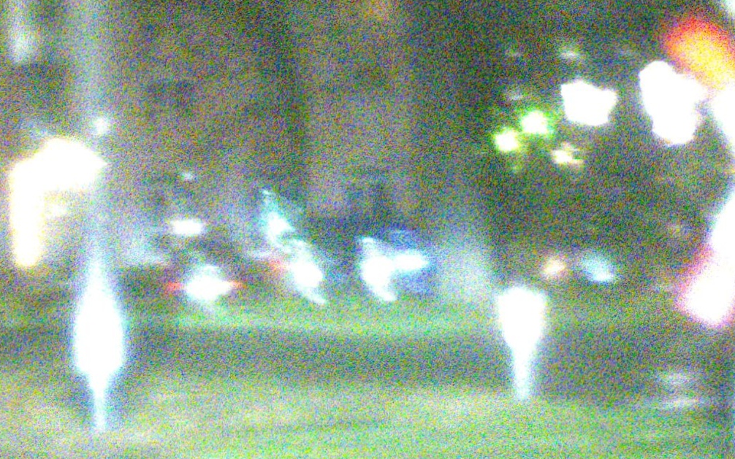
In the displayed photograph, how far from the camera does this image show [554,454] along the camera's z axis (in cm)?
1643

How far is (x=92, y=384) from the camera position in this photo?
22.2 metres

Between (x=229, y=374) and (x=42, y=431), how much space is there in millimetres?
6103

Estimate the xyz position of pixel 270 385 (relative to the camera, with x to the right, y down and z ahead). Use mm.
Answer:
(-836, 1341, 21640)

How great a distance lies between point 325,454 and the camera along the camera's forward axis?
16.1 metres

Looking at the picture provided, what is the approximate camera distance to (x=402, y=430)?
17769 millimetres

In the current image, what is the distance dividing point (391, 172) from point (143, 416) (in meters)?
55.3

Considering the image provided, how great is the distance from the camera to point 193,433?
1804cm

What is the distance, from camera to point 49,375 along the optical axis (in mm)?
23913

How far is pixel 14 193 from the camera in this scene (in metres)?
73.4

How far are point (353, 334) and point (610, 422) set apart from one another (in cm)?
1065

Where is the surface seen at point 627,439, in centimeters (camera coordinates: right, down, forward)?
(178, 143, 1727)

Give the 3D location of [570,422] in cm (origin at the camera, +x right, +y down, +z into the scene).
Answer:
(147, 139, 1820)

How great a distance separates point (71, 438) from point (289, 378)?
595 centimetres

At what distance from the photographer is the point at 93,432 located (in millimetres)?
17672

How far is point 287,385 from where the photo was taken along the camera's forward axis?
21.6 m

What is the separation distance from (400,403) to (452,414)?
20.7 inches
